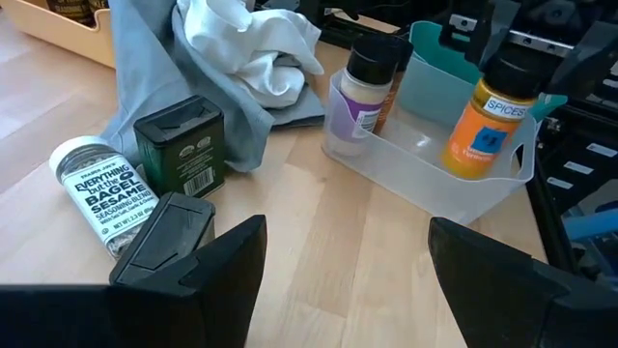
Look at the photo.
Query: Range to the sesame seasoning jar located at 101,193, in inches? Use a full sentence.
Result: The camera is separated from the sesame seasoning jar located at 101,193 by 8.3 in.
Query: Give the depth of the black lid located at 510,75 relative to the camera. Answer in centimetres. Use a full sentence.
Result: Relative to the camera, the black lid located at 510,75 sits at a depth of 24.1 cm.
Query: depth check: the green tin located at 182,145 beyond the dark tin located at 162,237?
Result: Yes
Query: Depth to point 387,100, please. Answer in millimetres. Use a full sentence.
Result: The camera sees point 387,100 at a depth of 326 mm.
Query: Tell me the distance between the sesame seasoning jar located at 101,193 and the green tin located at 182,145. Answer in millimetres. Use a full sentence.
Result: The real-world distance between the sesame seasoning jar located at 101,193 and the green tin located at 182,145 is approximately 63 mm.
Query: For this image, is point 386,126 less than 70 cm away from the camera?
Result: Yes
